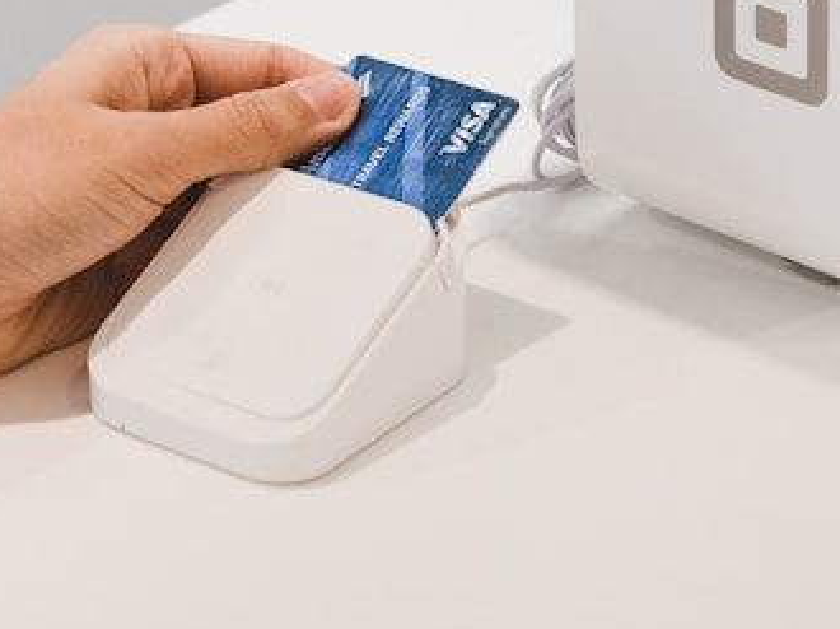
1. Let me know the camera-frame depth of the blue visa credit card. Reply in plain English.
Depth: 137 cm.
